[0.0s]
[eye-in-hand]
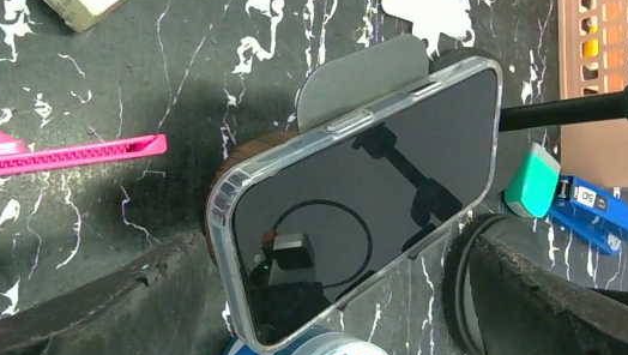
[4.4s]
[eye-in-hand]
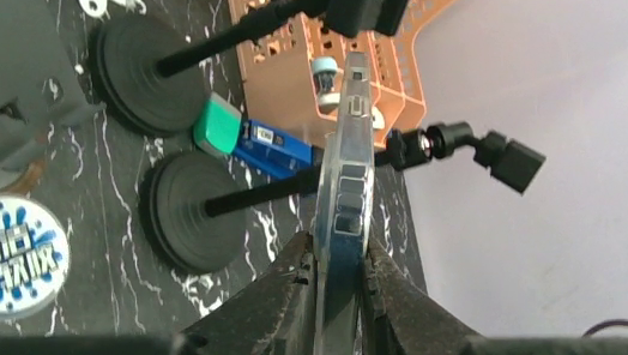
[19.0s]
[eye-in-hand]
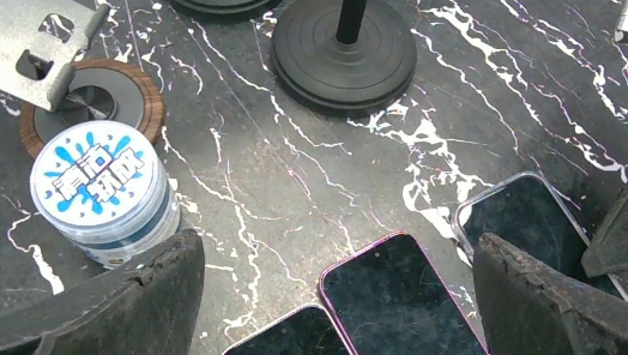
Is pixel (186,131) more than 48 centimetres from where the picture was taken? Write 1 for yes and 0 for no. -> 0
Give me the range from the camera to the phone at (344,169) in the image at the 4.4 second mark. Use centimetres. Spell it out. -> twelve centimetres
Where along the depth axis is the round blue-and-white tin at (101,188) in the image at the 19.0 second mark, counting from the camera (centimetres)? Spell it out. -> twenty-seven centimetres
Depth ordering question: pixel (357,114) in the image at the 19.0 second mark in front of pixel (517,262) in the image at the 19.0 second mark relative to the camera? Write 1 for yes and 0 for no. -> 0
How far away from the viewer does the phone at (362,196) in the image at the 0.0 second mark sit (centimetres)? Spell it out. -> nineteen centimetres
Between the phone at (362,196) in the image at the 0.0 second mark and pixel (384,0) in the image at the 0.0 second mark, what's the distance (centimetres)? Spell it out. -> nineteen centimetres
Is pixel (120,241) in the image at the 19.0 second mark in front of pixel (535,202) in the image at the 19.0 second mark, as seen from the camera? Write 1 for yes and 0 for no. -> 1
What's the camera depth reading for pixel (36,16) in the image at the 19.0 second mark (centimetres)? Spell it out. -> thirty centimetres
